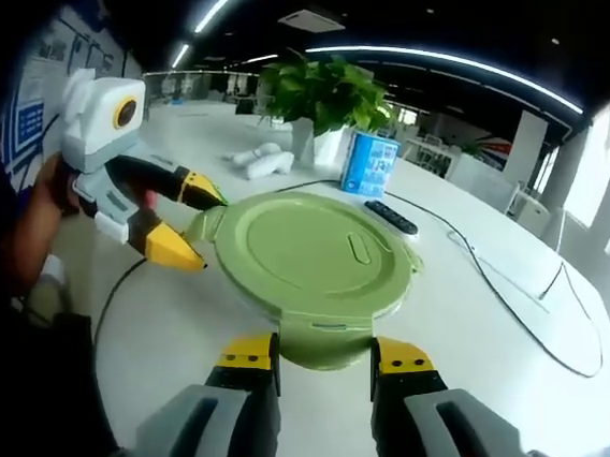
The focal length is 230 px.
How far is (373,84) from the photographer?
47.1 centimetres

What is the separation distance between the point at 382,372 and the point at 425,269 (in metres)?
0.273

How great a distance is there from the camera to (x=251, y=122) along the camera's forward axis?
1205mm

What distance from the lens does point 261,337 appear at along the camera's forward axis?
0.101 metres

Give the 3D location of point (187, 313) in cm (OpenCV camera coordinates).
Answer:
(-11.2, 7.9, 18.3)

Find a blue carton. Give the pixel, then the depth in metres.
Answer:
[369,164], 0.452 metres

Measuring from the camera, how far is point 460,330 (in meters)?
0.203

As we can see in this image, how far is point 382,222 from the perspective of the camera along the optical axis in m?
0.387

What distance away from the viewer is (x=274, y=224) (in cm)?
19.5

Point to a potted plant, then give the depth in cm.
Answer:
(325, 94), 47.4 cm

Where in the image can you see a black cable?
(499,295)

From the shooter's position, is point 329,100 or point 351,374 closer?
point 351,374

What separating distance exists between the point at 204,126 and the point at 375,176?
910 mm

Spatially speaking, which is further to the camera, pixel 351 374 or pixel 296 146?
pixel 296 146

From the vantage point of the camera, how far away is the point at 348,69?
43.6cm

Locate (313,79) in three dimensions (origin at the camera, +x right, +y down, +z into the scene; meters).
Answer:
(0.009, -0.329, 0.426)

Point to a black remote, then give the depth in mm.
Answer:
[390, 215], 394 mm

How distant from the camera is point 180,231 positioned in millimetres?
280

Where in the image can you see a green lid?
(315, 250)

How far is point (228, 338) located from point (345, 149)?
0.885 metres

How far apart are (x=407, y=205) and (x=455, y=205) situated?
0.843 ft
